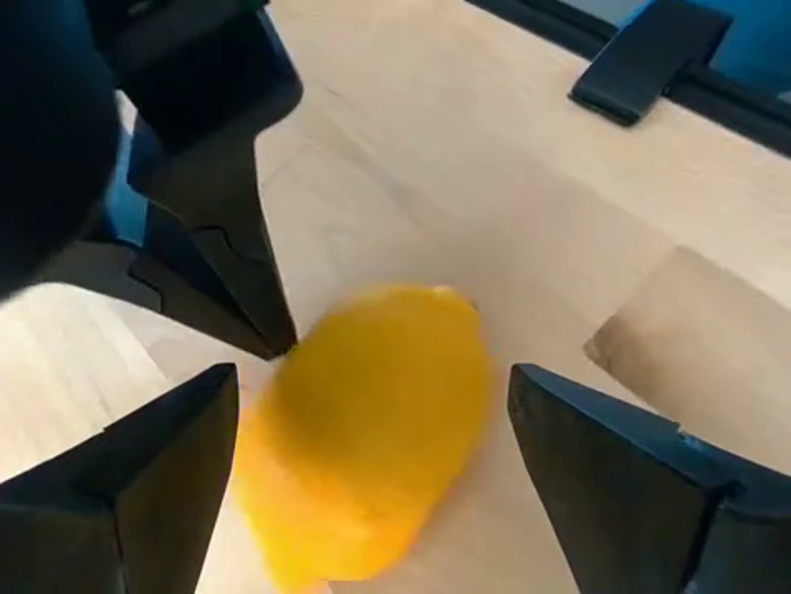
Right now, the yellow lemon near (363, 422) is 0.014 m from the gripper tips.
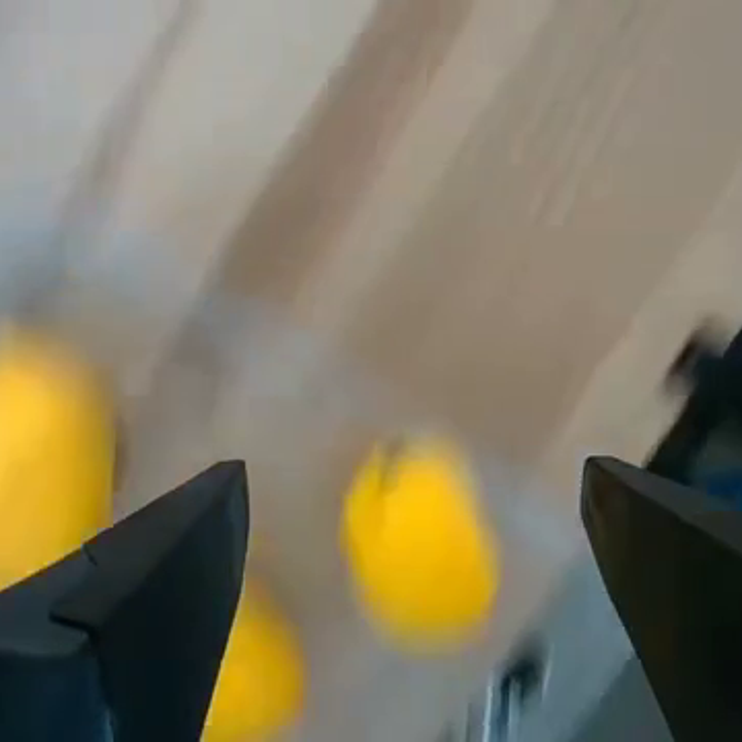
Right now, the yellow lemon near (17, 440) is 0.101 m from the gripper tips.
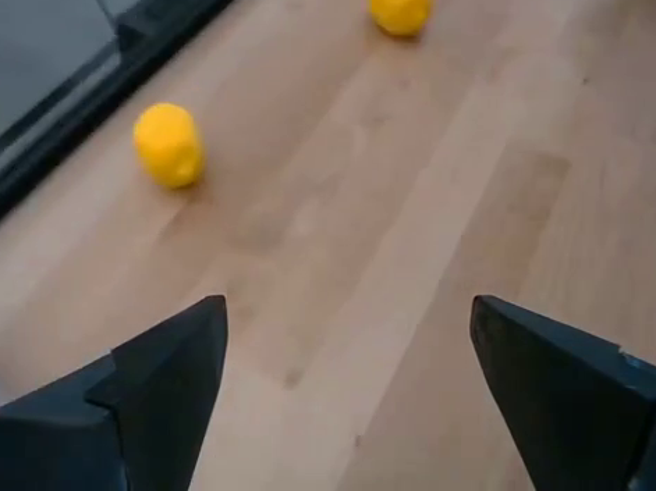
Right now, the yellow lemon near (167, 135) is 0.251 m from the gripper tips.
